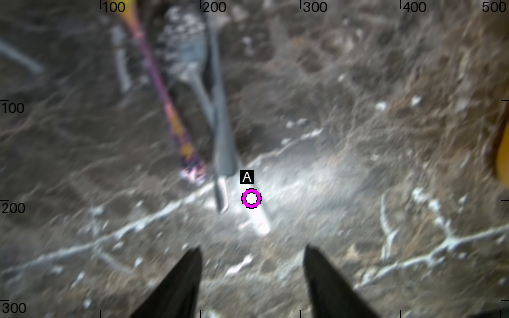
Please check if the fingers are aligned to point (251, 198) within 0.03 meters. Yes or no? Yes
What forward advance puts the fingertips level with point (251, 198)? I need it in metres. About 0.057 meters
